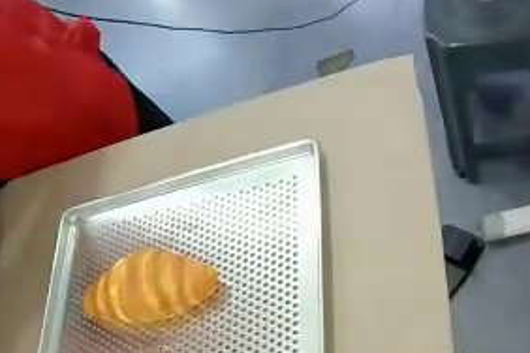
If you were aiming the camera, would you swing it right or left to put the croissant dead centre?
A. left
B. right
A
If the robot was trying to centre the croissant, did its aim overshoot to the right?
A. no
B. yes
B
